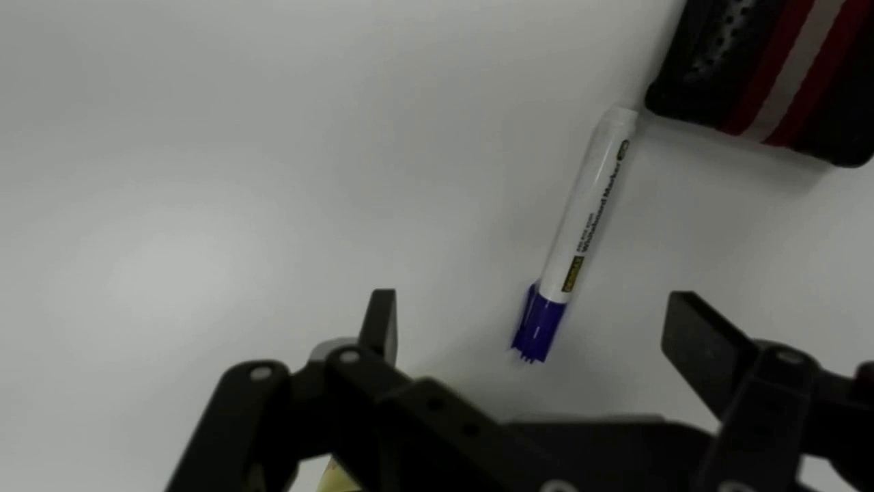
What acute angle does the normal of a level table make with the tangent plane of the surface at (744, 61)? roughly 75°
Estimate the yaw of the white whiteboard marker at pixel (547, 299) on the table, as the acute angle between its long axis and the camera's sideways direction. roughly 74°
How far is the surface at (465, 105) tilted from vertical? roughly 90°
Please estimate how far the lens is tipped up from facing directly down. roughly 21°
